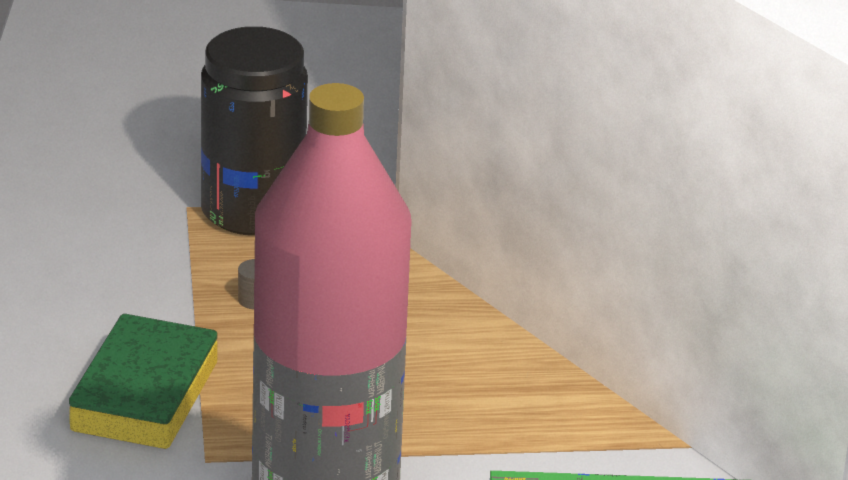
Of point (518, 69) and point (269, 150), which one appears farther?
point (269, 150)

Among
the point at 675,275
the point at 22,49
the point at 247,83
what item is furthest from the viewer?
the point at 22,49

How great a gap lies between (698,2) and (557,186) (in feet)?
0.695

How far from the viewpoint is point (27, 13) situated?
242.0 cm

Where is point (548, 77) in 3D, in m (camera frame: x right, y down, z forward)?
(0.078, -0.102, 1.974)

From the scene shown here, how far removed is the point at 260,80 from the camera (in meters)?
2.096

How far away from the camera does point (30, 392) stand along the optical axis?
2.004 meters

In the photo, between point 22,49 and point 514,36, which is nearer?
point 514,36

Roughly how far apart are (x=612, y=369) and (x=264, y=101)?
30.0 centimetres

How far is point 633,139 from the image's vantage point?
75.83 inches

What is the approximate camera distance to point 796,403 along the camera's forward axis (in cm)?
188.4

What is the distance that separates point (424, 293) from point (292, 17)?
39.3 centimetres

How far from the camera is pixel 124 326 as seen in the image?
2.023 m

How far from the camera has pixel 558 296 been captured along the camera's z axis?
204.2 cm

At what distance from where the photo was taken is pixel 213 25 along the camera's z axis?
2.416 m

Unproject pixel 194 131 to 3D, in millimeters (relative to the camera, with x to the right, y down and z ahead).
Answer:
(-167, -79, 2283)

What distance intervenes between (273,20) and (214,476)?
0.582 m
